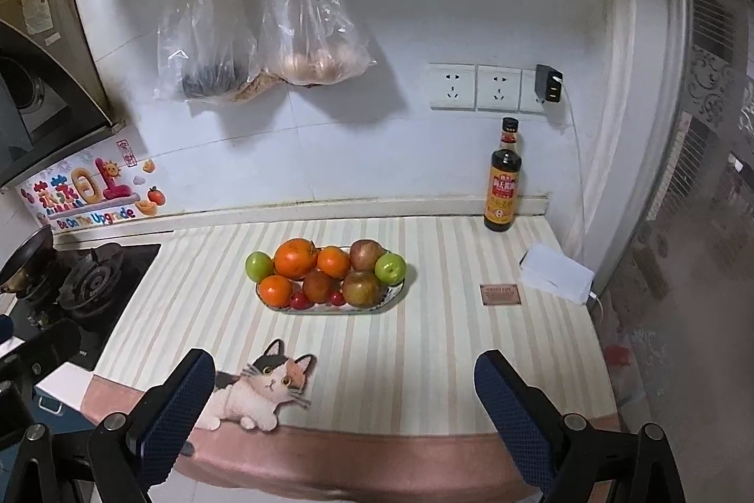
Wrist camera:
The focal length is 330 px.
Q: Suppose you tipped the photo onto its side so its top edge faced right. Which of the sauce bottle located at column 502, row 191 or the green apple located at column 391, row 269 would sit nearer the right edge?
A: the sauce bottle
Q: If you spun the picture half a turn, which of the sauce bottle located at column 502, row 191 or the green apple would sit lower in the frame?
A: the sauce bottle
